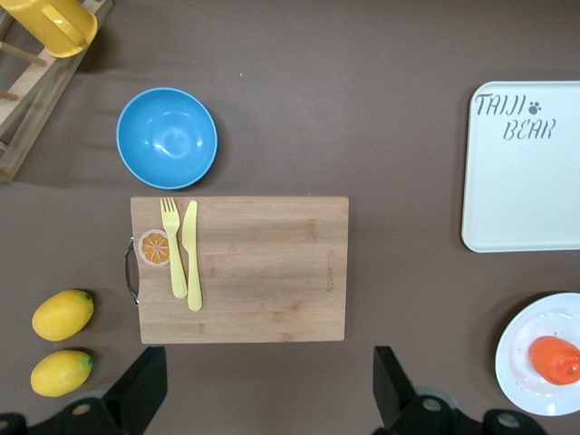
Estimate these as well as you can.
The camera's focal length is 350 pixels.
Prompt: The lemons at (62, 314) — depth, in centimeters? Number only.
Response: 50.3

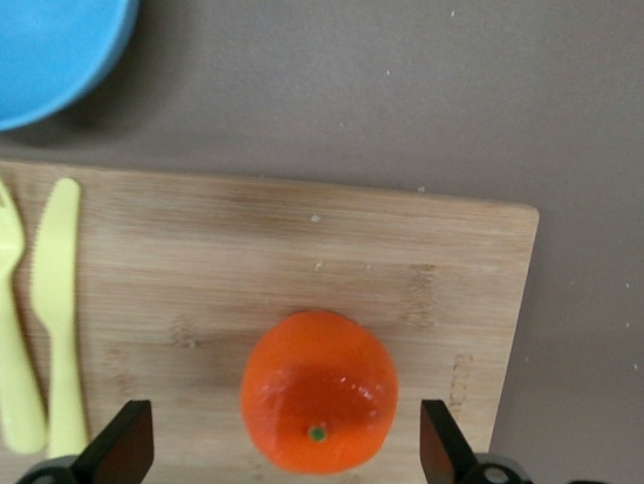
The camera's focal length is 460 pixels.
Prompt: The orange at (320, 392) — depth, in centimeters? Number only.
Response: 19.0

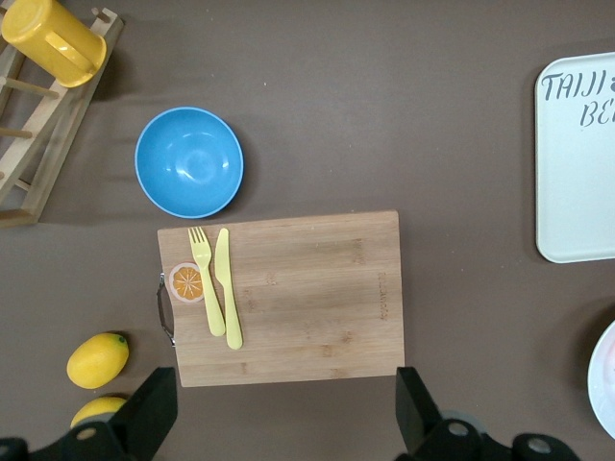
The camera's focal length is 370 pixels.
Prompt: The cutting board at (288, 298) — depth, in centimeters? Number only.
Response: 52.0

